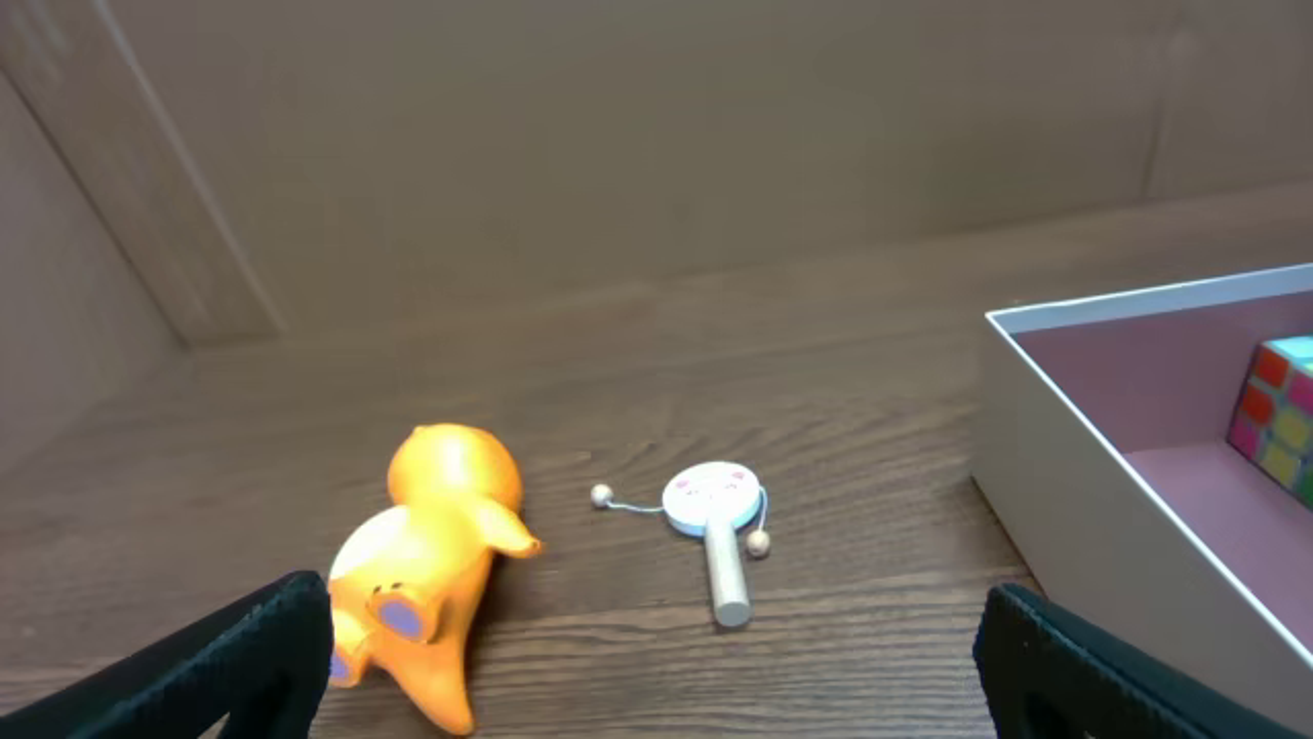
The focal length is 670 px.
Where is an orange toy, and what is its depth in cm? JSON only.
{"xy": [413, 563], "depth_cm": 24.7}
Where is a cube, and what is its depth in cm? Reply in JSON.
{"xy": [1268, 434], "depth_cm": 29.3}
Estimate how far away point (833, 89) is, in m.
0.523
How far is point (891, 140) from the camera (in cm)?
54.3
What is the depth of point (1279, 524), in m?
0.272
